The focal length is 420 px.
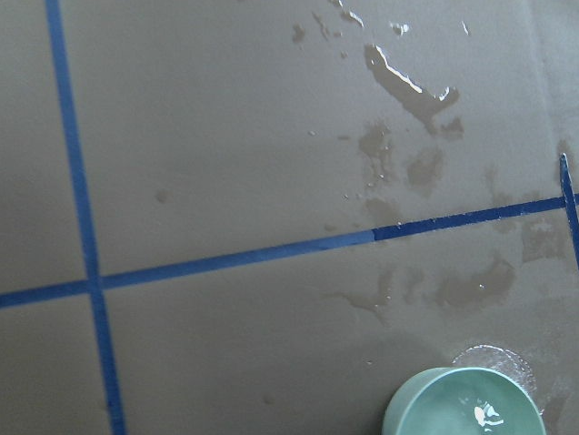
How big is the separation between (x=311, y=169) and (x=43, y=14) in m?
0.225

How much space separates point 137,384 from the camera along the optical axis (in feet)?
0.962

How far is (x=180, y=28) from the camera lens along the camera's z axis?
32.2cm

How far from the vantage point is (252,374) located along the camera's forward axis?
308 mm

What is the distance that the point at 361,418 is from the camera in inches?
12.58

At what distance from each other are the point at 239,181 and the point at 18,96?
165 millimetres

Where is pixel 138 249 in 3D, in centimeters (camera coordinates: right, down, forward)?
(-10.8, 2.3, 30.2)

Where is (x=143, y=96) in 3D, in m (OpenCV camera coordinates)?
(-0.108, -0.089, 0.312)

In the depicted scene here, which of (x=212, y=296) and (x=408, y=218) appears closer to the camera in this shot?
(x=212, y=296)

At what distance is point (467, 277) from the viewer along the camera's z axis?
0.346m

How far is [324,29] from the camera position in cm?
34.3

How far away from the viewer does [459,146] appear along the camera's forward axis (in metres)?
0.356

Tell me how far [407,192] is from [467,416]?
17.9 cm

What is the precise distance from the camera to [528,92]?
1.224 ft

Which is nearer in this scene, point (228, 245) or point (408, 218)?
point (228, 245)

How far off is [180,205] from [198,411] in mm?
148

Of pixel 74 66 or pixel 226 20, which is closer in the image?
pixel 74 66

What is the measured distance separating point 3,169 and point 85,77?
0.281ft

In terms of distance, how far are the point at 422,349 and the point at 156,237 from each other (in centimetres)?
22.2

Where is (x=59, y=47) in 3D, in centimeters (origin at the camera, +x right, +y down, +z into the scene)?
(-16.6, -12.2, 30.4)

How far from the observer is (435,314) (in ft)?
1.110
